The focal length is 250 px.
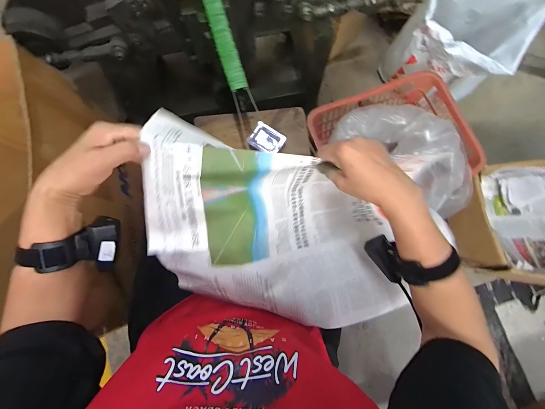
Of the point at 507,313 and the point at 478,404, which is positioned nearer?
the point at 478,404

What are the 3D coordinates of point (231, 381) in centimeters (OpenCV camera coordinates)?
(-4.4, 19.0, 26.9)

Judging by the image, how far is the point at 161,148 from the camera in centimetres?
30.5

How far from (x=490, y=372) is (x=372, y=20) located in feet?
5.33

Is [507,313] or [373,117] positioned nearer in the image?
[373,117]

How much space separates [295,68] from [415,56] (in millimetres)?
582

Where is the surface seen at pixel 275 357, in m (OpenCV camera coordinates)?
(0.004, 0.176, 0.287)

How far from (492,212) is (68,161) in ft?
4.49

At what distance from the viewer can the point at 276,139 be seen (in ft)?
2.19

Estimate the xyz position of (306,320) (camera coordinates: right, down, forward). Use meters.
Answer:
(0.054, 0.184, 0.398)

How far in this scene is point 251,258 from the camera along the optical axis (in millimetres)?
369

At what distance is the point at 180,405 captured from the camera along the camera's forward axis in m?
0.24

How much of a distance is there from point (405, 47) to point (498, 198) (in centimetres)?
72.3

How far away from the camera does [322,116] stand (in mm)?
897

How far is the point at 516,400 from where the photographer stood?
1193 mm

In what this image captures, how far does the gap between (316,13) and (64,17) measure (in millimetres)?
634

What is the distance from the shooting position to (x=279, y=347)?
29.9 centimetres

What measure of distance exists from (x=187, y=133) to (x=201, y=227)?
13.0cm

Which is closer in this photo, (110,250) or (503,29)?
(110,250)

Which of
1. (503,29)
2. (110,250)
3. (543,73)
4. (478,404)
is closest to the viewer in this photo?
(478,404)

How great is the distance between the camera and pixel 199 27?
28.32 inches

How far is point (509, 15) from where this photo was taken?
877 millimetres

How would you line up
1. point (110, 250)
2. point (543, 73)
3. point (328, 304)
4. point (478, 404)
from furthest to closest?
point (543, 73)
point (328, 304)
point (110, 250)
point (478, 404)
